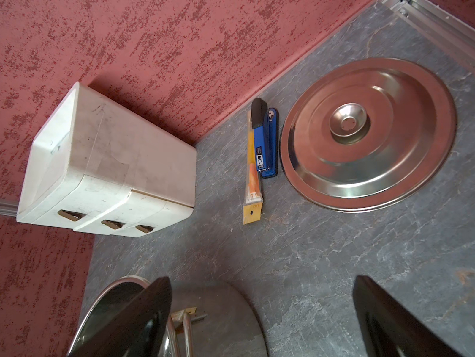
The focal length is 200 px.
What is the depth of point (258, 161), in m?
0.384
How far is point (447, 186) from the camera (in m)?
0.249
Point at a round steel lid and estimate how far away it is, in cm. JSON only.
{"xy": [368, 135], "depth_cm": 30.8}
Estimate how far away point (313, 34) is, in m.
0.462
